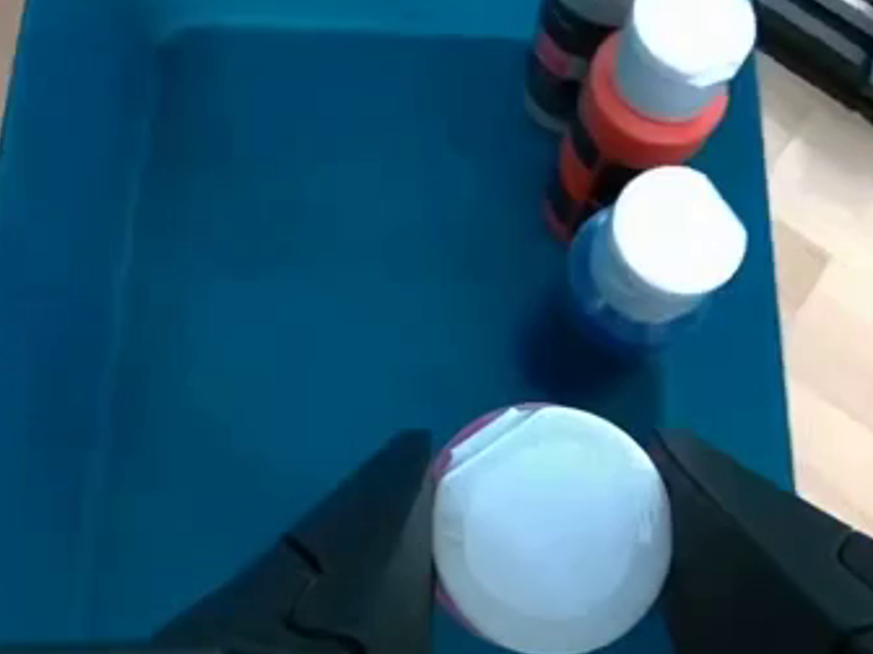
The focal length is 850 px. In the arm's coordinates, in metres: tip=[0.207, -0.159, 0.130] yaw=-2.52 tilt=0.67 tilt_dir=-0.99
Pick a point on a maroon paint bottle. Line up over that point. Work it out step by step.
Maroon paint bottle: pixel (549, 528)
Where the gripper would land: (559, 471)
Offset right in the picture ≈ -0.002 m
Offset up in the picture ≈ -0.008 m
Picture right, in the arm's axes = (cos(yaw), sin(yaw)) = (cos(-2.52), sin(-2.52)) = (-0.813, -0.582)
Picture up, in the arm's axes = (-sin(yaw), cos(yaw)) = (0.582, -0.813)
Move = offset right · picture right + offset up · picture up = -0.002 · (-0.813, -0.582) + (-0.008) · (0.582, -0.813) = (-0.003, 0.008) m
New position = tip + move = (0.207, -0.159) + (-0.003, 0.008) = (0.204, -0.151) m
Distance to move = √((-0.003)² + 0.008²) = 0.009 m
Lined up before moving (within 0.02 m)? 0.009 < 0.02, so yes
